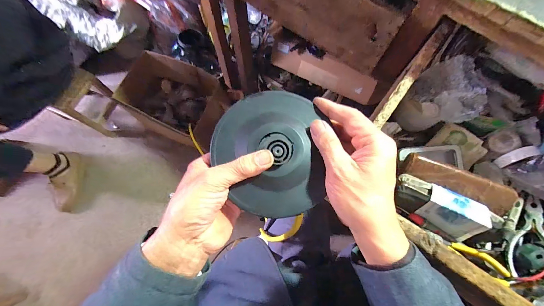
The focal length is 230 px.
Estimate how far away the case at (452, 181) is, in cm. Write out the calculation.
Opposite edges: (406, 157), (512, 205)
True size: about 16.8 cm
Apparent size = sqrt((512 - 406)^2 + (205 - 157)^2) = 116 px
Distance from the camera = focal length * true size / apparent size = 230 * 16.8 / 116 = 33.3 cm
